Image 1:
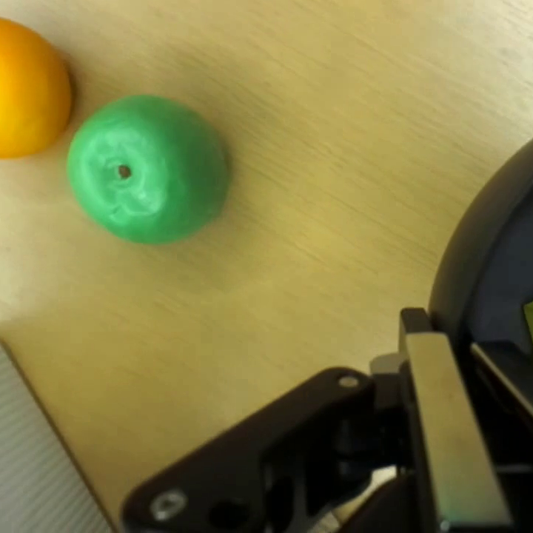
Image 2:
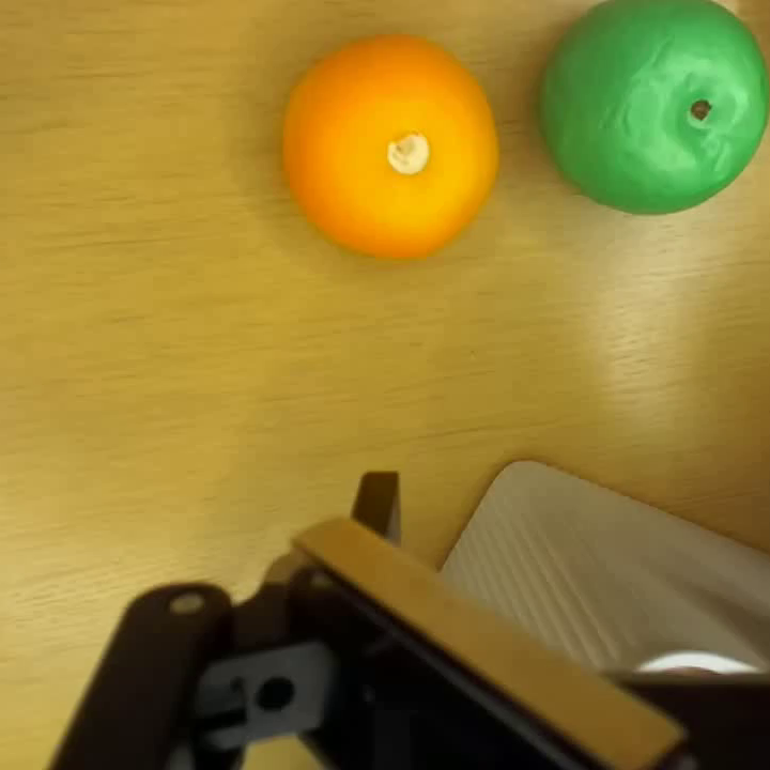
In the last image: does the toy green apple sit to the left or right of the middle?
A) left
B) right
B) right
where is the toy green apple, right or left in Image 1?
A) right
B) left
B) left
